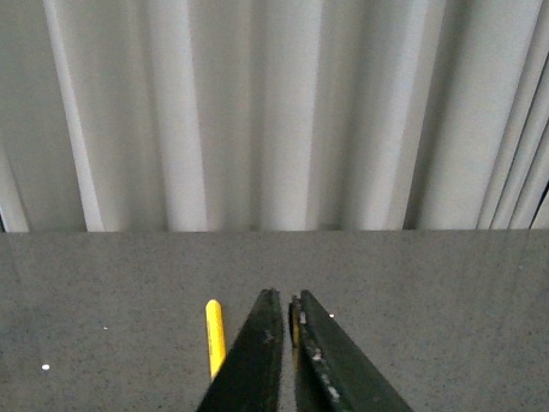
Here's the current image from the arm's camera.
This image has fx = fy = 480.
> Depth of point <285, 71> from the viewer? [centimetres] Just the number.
58.1
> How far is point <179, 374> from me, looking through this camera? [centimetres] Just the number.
44.1
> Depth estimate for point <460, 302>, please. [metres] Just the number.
0.551
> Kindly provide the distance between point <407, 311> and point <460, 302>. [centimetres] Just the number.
6.6
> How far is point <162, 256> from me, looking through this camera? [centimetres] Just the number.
61.0
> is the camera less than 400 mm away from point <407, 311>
No
